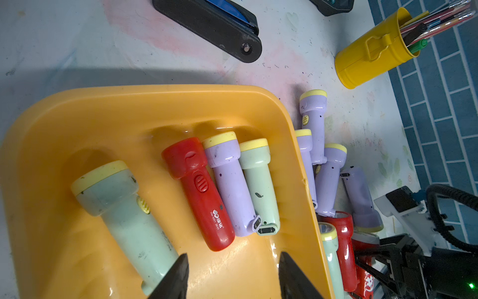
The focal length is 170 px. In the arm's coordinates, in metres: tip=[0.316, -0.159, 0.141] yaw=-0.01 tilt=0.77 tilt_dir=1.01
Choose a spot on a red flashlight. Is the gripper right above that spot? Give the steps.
Red flashlight: at (185, 156)
Where the gripper would land: (187, 220)
Gap right in the image ≈ -0.015 m
Gap up in the image ≈ 0.067 m
Image right, in the arm's axes = (cos(yaw), sin(yaw)) = (cos(-0.01), sin(-0.01)) = (1.000, -0.010)
Image up, in the arm's axes = (-sin(yaw), cos(yaw)) = (0.010, 1.000)
Move = gap right * image right + gap up * image up = -0.015 * (1.000, -0.010) + 0.067 * (0.010, 1.000) = (-0.014, 0.067) m
New position = tip + move = (0.316, -0.159) + (-0.014, 0.067) = (0.302, -0.092) m
Distance to move = sqrt((-0.014)^2 + 0.067^2) = 0.068 m
Lined up (within 0.02 m)? 0.068 >= 0.02, so no
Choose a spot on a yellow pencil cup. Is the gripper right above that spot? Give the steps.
Yellow pencil cup: at (377, 52)
Where the gripper would land: (187, 220)
Gap right in the image ≈ 0.338 m
Gap up in the image ≈ 0.282 m
Image right, in the arm's axes = (cos(yaw), sin(yaw)) = (cos(-0.01), sin(-0.01)) = (1.000, -0.010)
Image up, in the arm's axes = (-sin(yaw), cos(yaw)) = (0.010, 1.000)
Move = gap right * image right + gap up * image up = 0.338 * (1.000, -0.010) + 0.282 * (0.010, 1.000) = (0.341, 0.279) m
New position = tip + move = (0.316, -0.159) + (0.341, 0.279) = (0.657, 0.120) m
Distance to move = sqrt(0.341^2 + 0.279^2) = 0.441 m
Lined up (within 0.02 m)? 0.441 >= 0.02, so no
